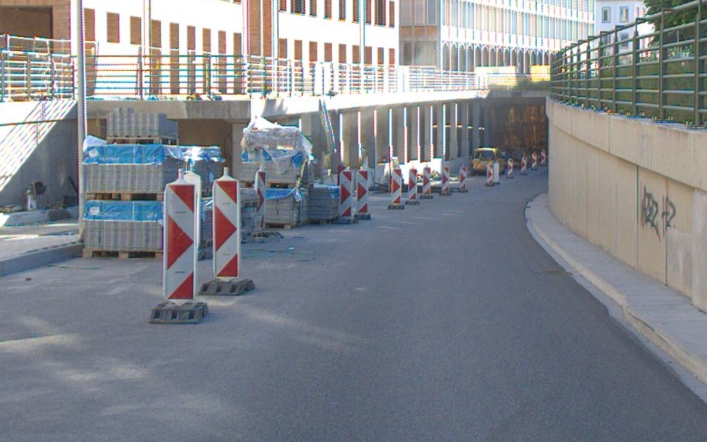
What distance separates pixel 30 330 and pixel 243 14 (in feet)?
215

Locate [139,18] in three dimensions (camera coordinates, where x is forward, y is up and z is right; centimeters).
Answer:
(5726, 866, -957)

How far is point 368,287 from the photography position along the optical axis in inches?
574

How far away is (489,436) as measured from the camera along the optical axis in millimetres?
6800

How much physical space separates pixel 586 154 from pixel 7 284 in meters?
10.9

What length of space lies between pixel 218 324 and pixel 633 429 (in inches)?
206

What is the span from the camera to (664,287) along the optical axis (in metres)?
13.2

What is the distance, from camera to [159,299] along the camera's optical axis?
13.4 metres

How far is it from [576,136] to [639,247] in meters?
8.84

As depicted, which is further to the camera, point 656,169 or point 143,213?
point 143,213

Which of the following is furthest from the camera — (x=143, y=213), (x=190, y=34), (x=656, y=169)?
(x=190, y=34)

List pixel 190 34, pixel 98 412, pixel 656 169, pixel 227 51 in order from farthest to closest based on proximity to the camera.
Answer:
pixel 227 51 > pixel 190 34 > pixel 656 169 > pixel 98 412

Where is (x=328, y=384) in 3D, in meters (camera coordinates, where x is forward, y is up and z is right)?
(8.39, -1.01, -0.16)

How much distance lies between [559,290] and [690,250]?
7.18 ft

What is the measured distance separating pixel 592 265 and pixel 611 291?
91.2 inches

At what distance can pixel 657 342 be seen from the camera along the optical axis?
1016 centimetres

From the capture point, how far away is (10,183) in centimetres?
3241

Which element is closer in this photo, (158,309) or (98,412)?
(98,412)

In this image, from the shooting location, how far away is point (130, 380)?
852cm

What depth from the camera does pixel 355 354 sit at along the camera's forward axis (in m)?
9.63

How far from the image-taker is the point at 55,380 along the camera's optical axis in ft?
28.1

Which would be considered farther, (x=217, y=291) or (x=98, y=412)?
(x=217, y=291)

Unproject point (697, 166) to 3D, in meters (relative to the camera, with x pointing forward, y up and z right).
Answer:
(11.60, 0.48, 3.18)
